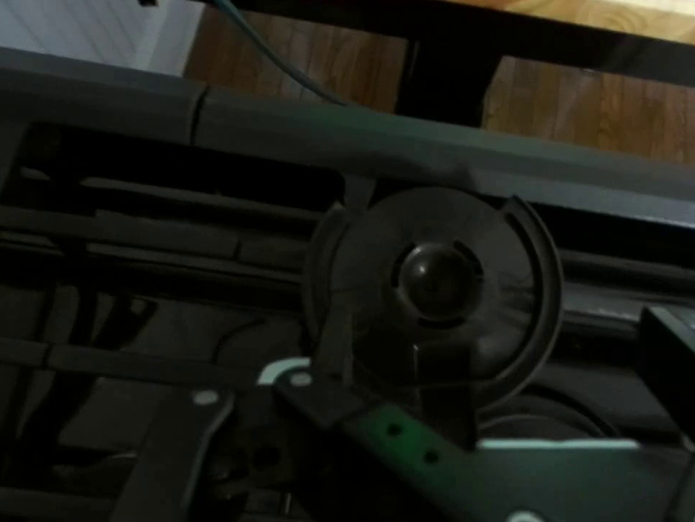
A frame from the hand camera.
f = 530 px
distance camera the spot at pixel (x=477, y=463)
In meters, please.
0.079 meters
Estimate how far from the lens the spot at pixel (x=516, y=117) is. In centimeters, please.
144.2 centimeters
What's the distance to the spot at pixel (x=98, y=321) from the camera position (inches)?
10.6 inches
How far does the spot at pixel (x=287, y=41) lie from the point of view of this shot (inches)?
55.4 inches
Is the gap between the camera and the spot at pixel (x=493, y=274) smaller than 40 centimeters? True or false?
True
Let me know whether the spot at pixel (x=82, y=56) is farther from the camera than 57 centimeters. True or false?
True
